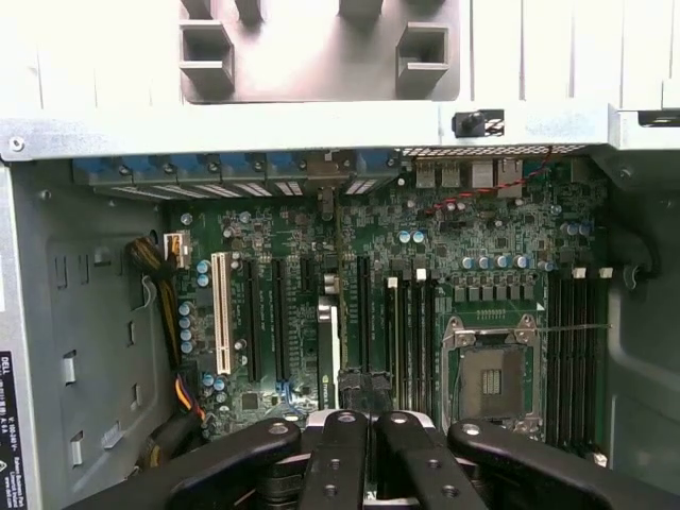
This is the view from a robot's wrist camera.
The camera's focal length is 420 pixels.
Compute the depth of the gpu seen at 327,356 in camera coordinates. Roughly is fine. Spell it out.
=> two hundred forty-five millimetres
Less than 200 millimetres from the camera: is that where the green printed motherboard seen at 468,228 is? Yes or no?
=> no
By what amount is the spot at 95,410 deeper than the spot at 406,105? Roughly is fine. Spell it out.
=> fifty-two millimetres
